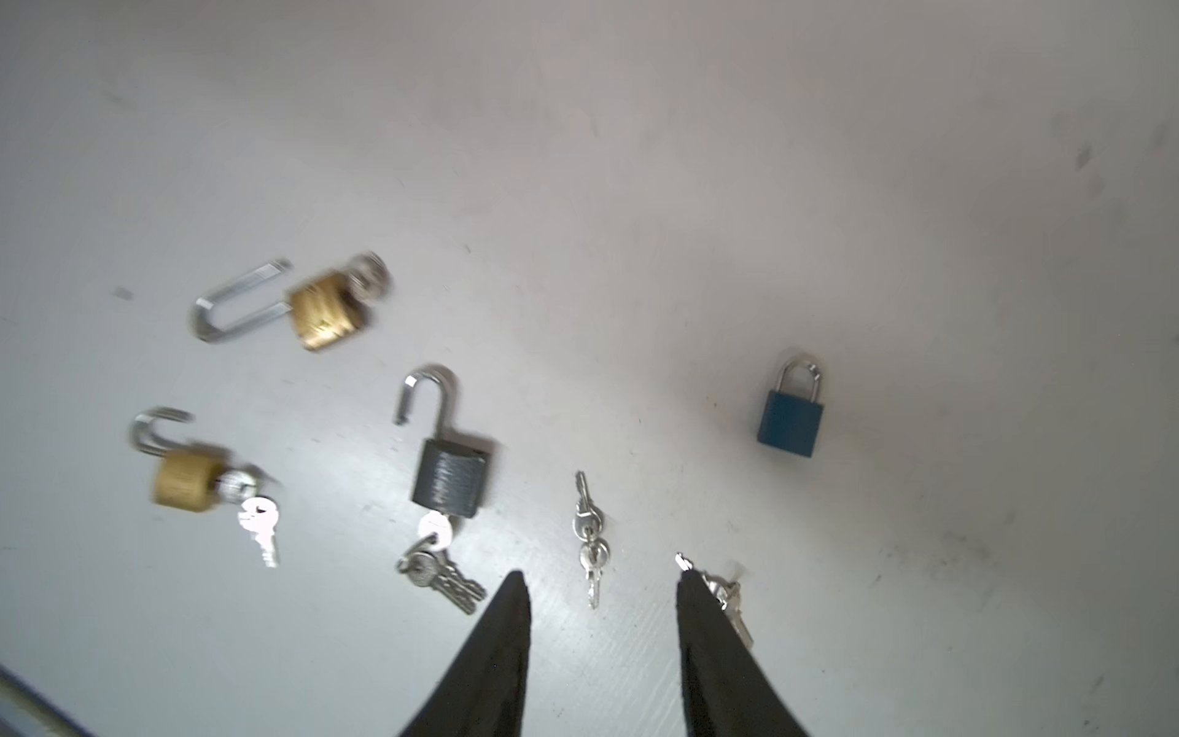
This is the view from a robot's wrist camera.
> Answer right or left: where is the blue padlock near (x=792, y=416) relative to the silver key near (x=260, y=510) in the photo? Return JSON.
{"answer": "right"}
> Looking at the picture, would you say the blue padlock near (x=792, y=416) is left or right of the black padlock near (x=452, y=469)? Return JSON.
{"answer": "right"}
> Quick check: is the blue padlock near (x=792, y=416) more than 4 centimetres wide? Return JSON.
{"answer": false}
